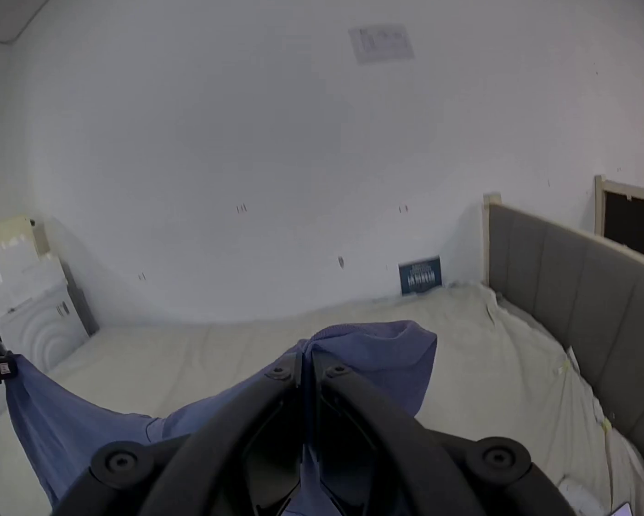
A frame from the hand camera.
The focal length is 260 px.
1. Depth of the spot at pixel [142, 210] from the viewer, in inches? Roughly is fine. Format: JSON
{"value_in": 39}
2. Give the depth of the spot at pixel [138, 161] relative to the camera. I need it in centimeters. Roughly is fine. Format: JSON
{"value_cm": 92}
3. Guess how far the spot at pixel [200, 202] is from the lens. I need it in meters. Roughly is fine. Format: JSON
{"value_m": 0.97}
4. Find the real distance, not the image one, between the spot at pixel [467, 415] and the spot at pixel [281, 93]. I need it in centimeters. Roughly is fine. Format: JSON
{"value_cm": 110}
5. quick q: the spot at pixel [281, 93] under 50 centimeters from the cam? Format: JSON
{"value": false}
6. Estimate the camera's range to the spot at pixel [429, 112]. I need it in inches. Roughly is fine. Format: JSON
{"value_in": 32}
